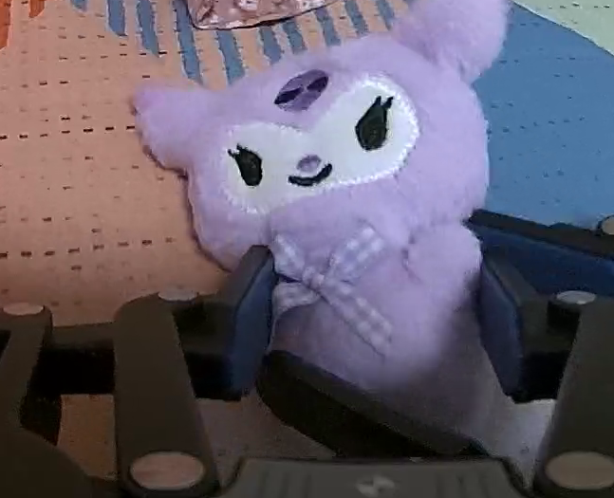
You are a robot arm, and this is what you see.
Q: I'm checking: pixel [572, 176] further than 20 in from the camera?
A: no
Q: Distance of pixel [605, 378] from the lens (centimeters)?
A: 8.2
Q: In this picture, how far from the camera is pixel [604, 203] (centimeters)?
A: 22.2
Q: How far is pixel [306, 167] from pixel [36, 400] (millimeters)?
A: 91
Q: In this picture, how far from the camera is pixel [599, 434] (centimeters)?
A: 6.8
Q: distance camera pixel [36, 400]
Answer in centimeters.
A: 8.4
